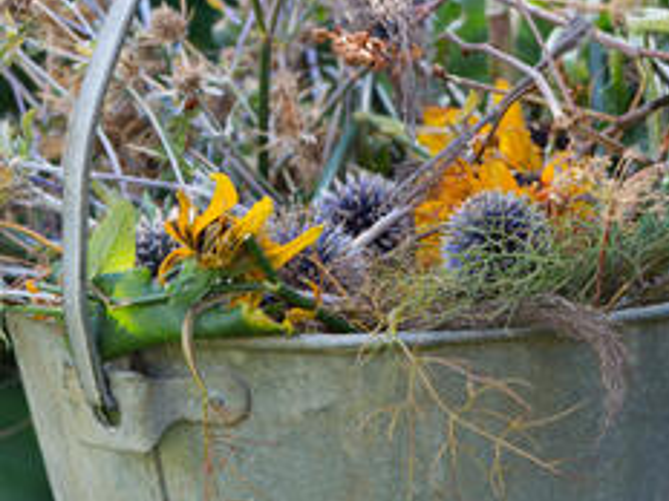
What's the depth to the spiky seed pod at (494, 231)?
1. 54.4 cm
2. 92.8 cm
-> 2
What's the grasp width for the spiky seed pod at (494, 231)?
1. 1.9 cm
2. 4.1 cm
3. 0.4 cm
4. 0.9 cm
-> 2
